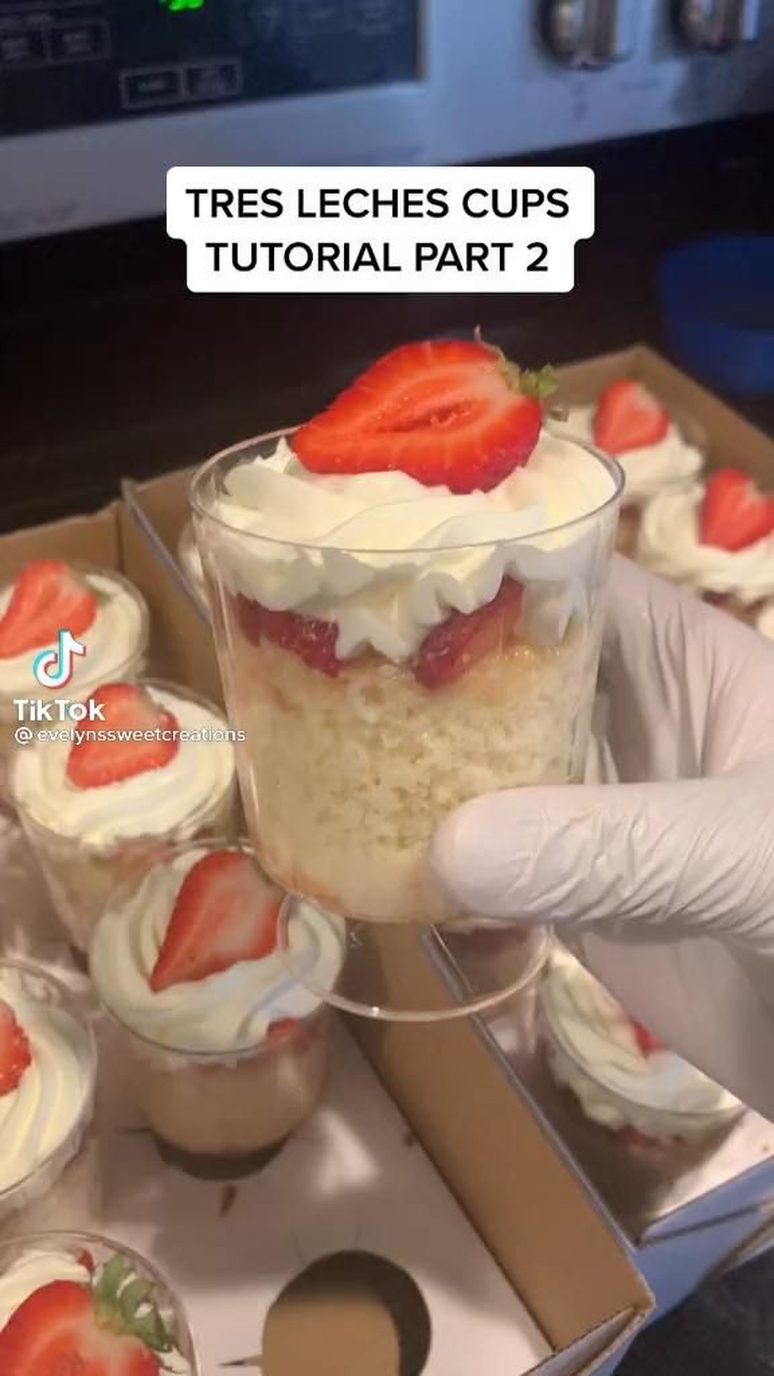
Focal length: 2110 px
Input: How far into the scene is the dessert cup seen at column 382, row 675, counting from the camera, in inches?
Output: about 14.2 inches
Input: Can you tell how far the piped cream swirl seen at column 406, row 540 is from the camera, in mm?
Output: about 357 millimetres
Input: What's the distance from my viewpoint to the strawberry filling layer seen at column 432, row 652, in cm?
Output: about 36.0 centimetres
